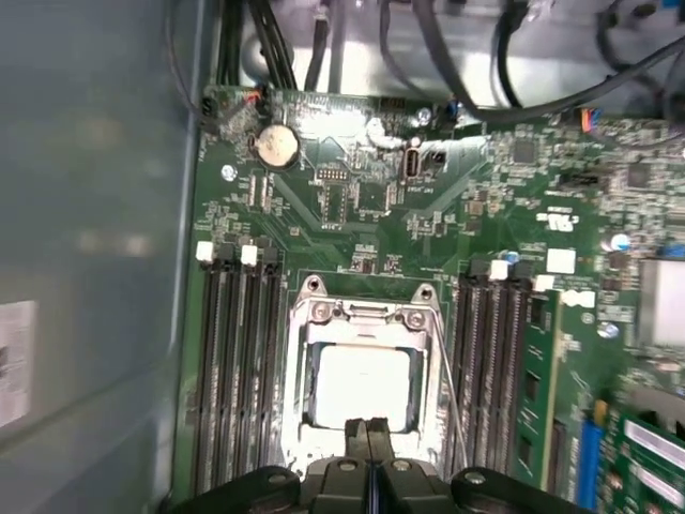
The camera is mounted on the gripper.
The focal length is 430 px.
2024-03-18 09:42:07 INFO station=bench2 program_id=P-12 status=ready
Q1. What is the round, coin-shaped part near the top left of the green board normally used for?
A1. Powering the clock and saved settings

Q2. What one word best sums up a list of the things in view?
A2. Electronics

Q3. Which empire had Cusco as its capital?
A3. The Inca Empire

Q4. Quick one: depth of the metal-framed socket at (301, 371) in metres?
A4. 0.209 metres

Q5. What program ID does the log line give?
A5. P-12

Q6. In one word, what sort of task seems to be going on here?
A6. Servicing

Q7. What distance separates the cpu at (362, 383) from the camera in metres?
A7. 0.204 metres

